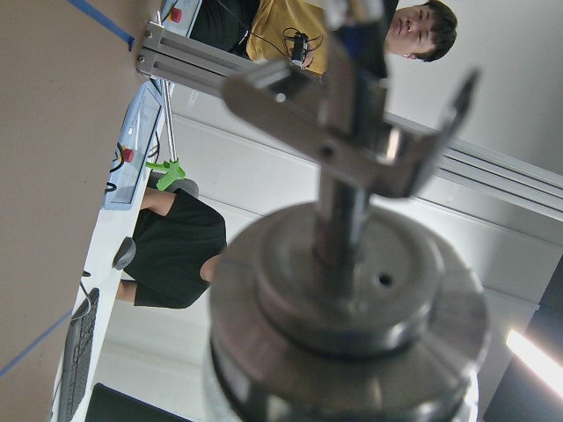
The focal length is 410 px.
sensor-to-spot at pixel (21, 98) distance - 329mm.
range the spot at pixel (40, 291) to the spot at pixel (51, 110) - 233mm.
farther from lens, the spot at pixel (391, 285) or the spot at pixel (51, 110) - The spot at pixel (51, 110).
